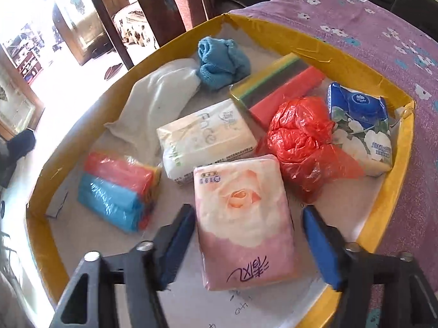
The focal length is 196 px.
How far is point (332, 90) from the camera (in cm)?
14.7
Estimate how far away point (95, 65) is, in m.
1.652
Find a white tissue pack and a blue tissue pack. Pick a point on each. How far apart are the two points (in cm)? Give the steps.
White tissue pack: pixel (205, 140), depth ~ 13.0 cm
Blue tissue pack: pixel (362, 130), depth ~ 12.4 cm
Gap across the image ~ 11.2 cm
Depth gap = 13.0 - 12.4 = 0.6 cm
Total distance = sqrt(gap across the image**2 + depth gap**2) = sqrt(11.2**2 + 0.6**2) = 11.2 cm
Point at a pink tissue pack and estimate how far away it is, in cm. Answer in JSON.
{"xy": [243, 223], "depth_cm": 10.1}
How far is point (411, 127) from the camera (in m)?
0.110
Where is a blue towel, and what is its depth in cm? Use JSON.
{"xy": [221, 63], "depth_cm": 15.3}
